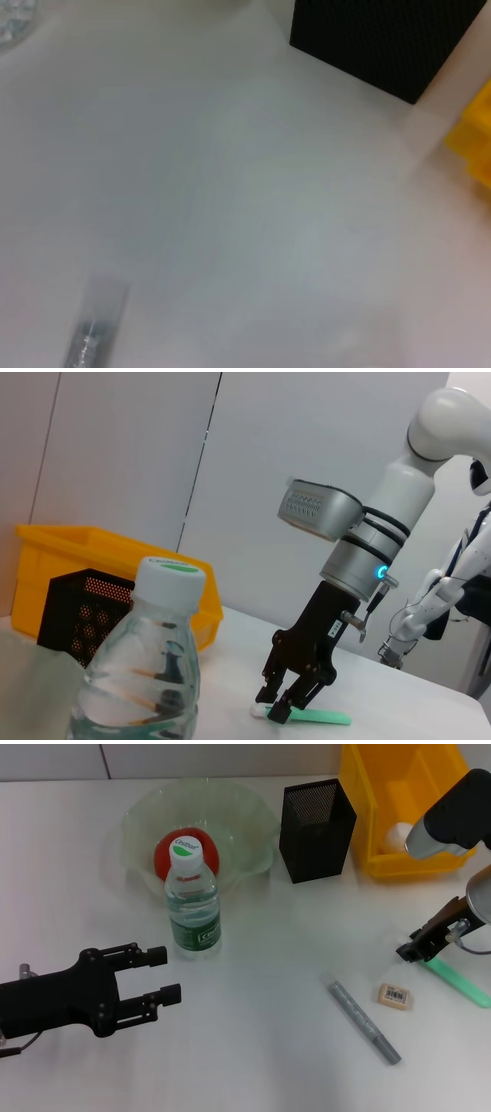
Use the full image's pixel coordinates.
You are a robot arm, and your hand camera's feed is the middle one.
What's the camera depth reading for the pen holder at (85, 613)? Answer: 39.1 cm, roughly.
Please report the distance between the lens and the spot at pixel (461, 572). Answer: That's 181.0 cm.
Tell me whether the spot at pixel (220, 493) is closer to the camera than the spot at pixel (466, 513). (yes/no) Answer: Yes
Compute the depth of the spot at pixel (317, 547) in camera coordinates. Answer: It's roughly 86.4 cm from the lens.
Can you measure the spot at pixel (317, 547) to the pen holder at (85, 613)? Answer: Roughly 54.9 cm.
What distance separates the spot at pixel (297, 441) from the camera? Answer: 86.5 cm, roughly.
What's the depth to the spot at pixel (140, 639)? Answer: Depth: 20.8 cm.
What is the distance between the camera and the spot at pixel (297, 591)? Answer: About 87.8 cm.
